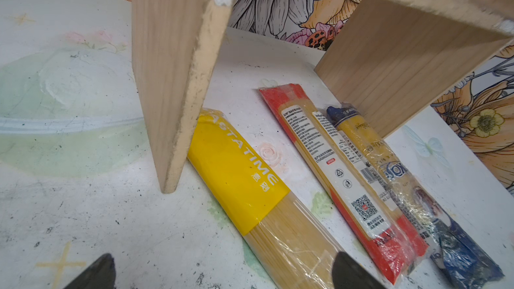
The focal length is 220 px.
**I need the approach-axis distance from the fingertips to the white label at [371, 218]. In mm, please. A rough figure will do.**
135 millimetres

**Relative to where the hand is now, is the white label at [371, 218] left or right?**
Right

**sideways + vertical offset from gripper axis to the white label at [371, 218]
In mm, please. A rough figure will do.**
Right by 178 millimetres and down by 109 millimetres

